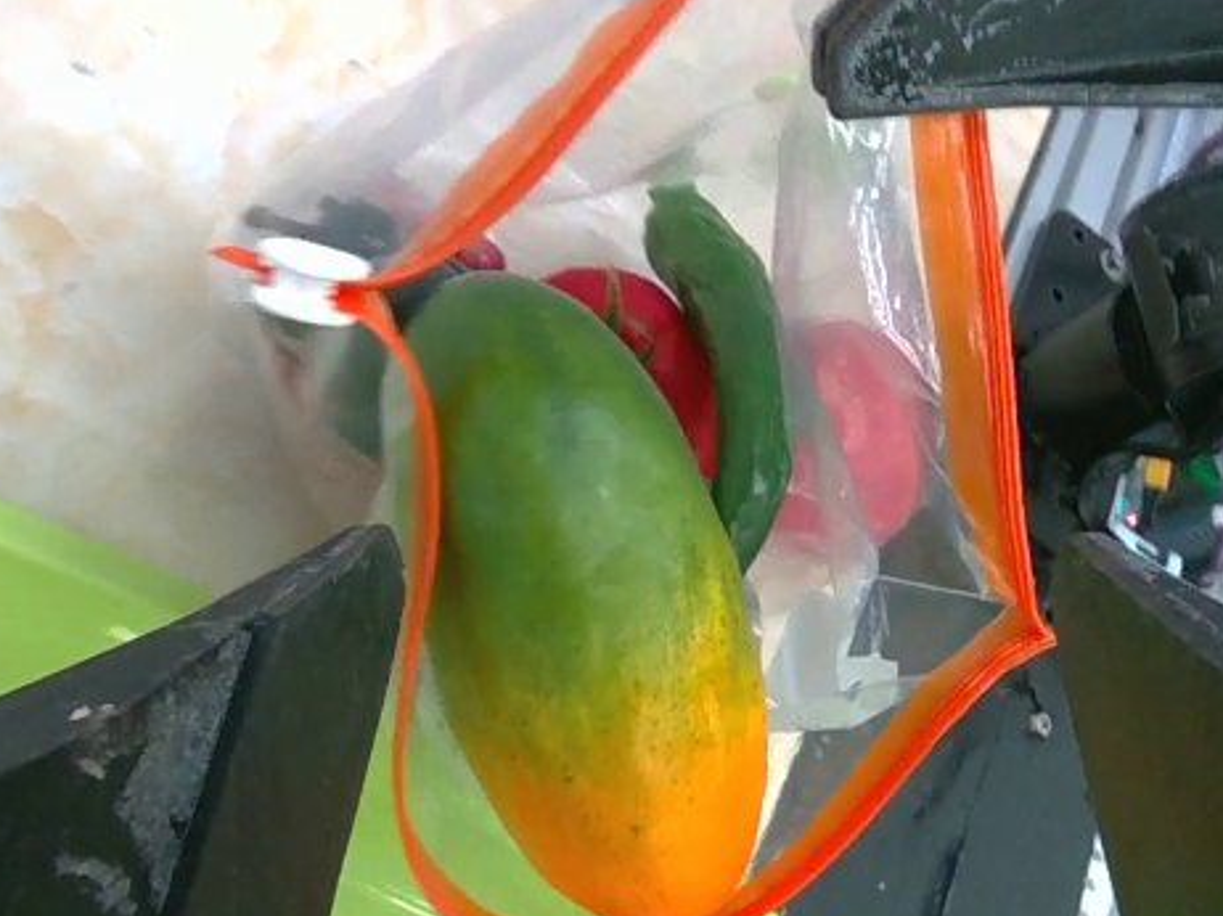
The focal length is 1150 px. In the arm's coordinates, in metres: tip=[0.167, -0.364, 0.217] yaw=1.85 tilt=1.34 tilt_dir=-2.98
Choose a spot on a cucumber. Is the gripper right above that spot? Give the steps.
Cucumber: pixel (750, 467)
Going straight down, the gripper lands at: (630, 620)
Offset right in the picture ≈ 0.024 m
Offset up in the picture ≈ 0.033 m
Picture right, in the arm's axes = (cos(yaw), sin(yaw)) = (cos(1.85), sin(1.85)) = (-0.276, 0.961)
Picture up, in the arm's axes = (-sin(yaw), cos(yaw)) = (-0.961, -0.276)
Move = offset right × picture right + offset up × picture up = 0.024 × (-0.276, 0.961) + 0.033 × (-0.961, -0.276) = (-0.038, 0.014) m
New position = tip + move = (0.167, -0.364) + (-0.038, 0.014) = (0.129, -0.350) m
Length of the move = √((-0.038)² + 0.014²) = 0.040 m
Lined up (within 0.02 m)? 0.040 ≥ 0.02, so no
